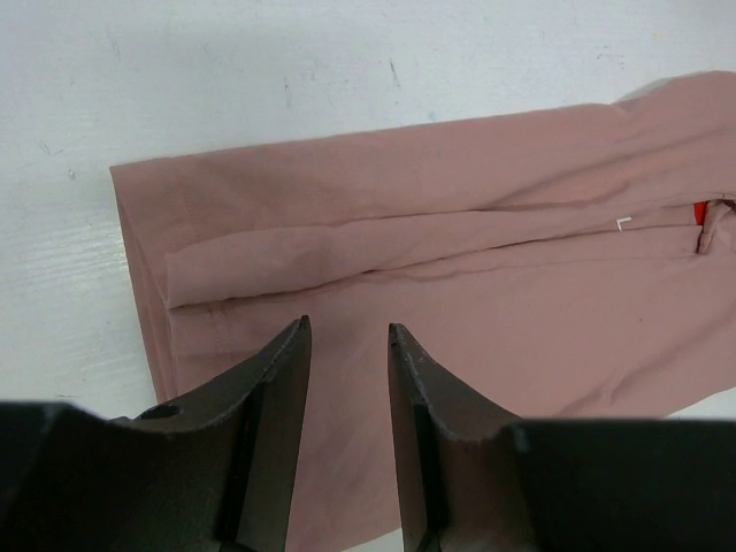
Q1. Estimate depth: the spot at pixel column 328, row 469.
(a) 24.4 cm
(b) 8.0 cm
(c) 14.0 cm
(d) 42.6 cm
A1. a

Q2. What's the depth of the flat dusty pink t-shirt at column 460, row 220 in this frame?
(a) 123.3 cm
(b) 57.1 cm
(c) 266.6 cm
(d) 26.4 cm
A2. d

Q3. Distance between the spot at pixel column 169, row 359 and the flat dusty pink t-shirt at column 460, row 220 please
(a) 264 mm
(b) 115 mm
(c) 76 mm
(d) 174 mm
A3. d

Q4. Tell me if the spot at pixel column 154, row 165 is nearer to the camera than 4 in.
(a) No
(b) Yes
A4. a

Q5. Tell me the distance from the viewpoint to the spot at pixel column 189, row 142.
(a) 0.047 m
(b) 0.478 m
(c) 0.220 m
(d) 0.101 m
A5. c

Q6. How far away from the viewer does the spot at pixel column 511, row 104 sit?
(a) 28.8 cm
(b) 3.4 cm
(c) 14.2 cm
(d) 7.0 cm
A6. a

